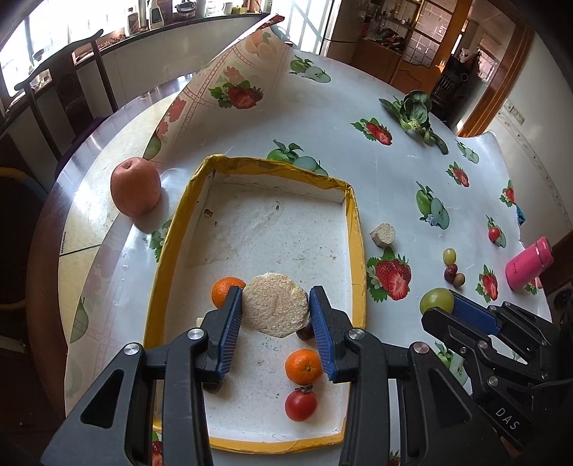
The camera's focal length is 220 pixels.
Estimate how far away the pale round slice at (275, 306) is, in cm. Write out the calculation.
Actual size ≈ 3.6 cm
Opposite edges: (275, 272), (275, 337)
Size in pixels = 337 − 272 = 65 px
Distance from the camera = focal length × actual size ÷ size in pixels = 220 × 3.6 ÷ 65 = 12.2 cm
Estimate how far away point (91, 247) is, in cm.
24.6
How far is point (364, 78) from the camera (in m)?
0.39
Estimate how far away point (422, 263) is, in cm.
26.9
